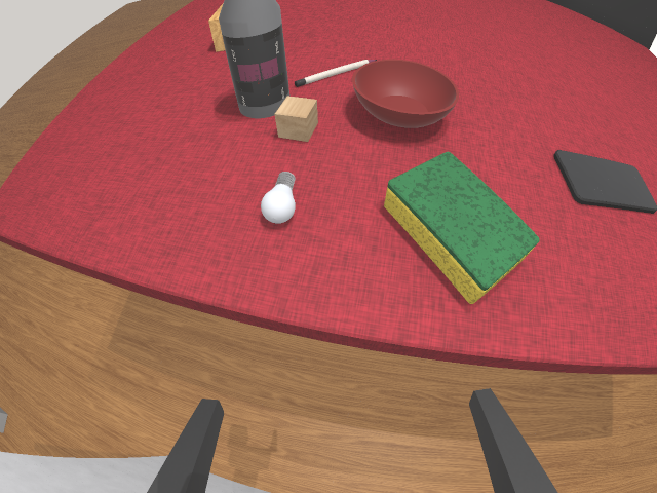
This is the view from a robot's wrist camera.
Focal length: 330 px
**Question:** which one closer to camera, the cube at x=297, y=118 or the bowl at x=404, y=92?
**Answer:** cube

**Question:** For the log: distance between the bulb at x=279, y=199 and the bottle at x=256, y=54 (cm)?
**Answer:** 14.5

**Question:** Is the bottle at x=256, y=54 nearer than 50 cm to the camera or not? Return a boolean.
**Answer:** true

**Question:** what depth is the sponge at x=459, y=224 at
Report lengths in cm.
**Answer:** 21.3

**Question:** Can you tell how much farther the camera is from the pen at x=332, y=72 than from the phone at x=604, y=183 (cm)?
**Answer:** 9.3

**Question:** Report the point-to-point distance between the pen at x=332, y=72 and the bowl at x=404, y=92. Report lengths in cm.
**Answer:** 9.2

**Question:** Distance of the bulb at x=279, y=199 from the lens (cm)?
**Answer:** 23.3

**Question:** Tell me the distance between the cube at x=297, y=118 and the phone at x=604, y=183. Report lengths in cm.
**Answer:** 32.8

